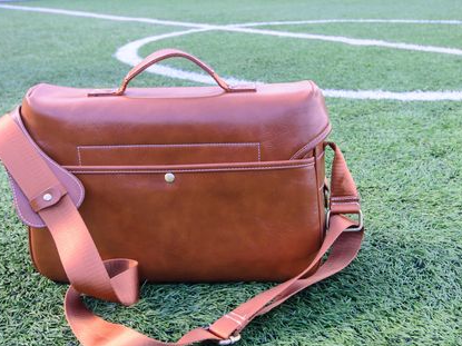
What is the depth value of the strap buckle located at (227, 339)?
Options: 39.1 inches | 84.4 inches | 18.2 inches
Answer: 39.1 inches
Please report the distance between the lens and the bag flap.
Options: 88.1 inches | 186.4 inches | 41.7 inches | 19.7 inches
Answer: 41.7 inches
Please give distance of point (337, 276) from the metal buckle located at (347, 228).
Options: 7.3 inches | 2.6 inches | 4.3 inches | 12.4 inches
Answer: 2.6 inches
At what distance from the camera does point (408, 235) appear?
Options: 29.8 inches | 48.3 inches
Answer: 48.3 inches
